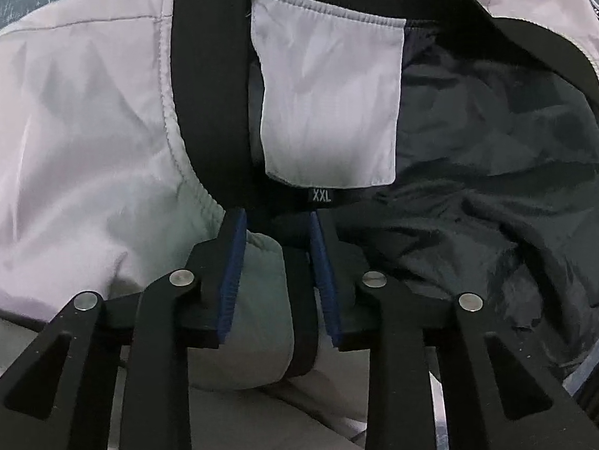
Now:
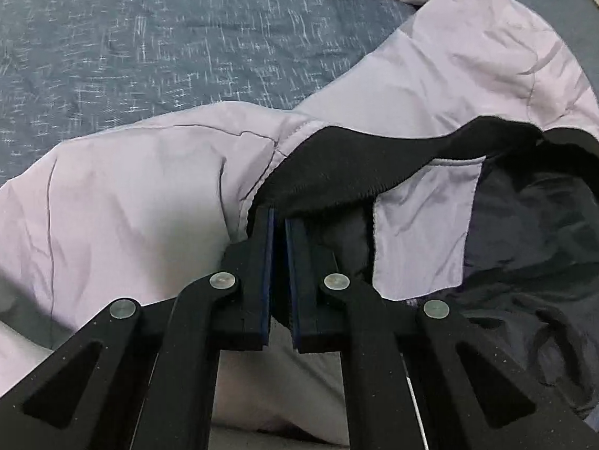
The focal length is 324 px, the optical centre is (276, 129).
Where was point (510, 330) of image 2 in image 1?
[462, 250]
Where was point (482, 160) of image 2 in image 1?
[405, 24]
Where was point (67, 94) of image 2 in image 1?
out of view
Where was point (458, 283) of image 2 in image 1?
[390, 179]
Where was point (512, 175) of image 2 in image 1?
[457, 43]
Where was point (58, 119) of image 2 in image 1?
out of view
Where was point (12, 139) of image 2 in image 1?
out of view
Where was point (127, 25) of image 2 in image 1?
out of view
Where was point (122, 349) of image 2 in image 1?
on the gripper
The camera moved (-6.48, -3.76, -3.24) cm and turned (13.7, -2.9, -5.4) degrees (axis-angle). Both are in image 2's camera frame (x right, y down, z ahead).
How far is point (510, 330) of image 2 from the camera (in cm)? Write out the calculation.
Same point in image 1: (462, 250)
Lens distortion: too large to triangulate
Estimated depth ~ 12.7 cm
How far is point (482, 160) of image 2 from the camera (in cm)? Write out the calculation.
Same point in image 1: (405, 24)
Lens distortion: too large to triangulate
Estimated depth ~ 20.5 cm
